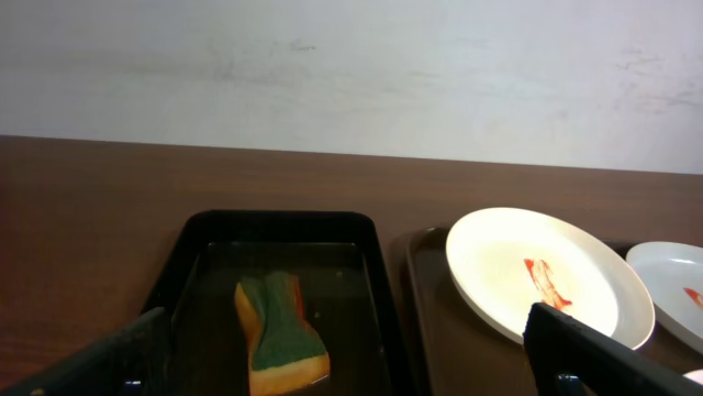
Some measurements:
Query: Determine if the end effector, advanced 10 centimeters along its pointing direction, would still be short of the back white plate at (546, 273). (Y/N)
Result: Y
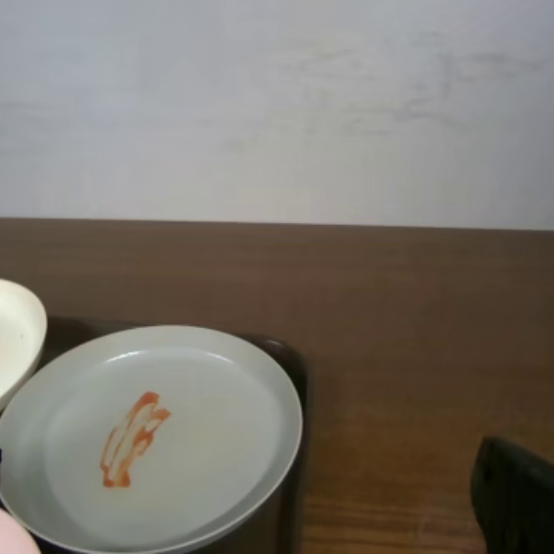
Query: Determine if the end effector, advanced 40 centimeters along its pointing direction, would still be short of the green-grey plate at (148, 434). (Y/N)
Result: N
